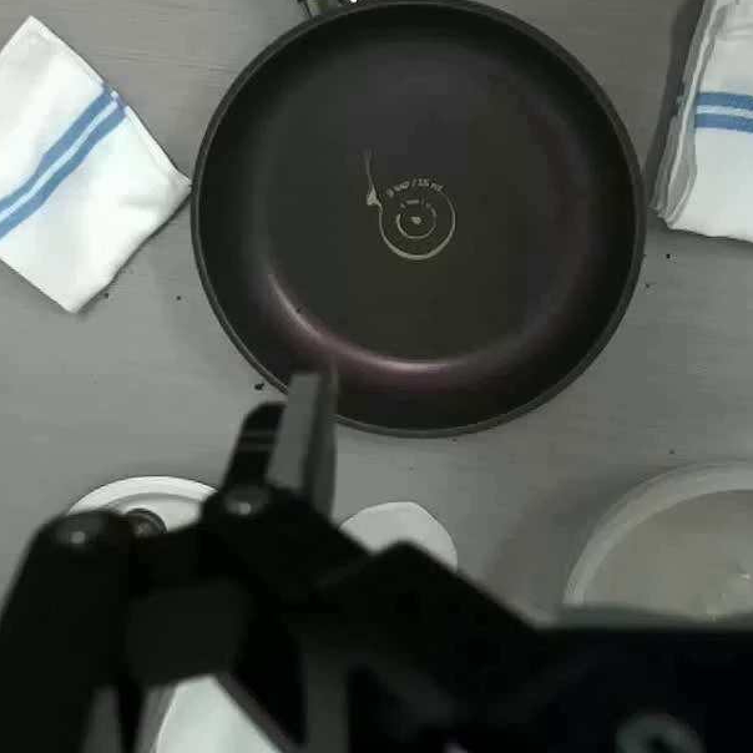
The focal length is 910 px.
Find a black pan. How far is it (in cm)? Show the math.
Position in the image: (422, 208)
Endpoints: (211, 121), (641, 198)
Size in the image = sqrt((641 - 211)^2 + (198 - 121)^2) = 437 px
Physical size: about 29.0 cm
Depth = focal length * physical size / size in the image = 910 * 29.0 / 437 = 60.4 cm
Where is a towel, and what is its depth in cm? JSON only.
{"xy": [61, 177], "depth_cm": 66.3}
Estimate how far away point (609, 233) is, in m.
0.628
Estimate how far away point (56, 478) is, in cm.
78.4
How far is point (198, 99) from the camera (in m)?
0.671
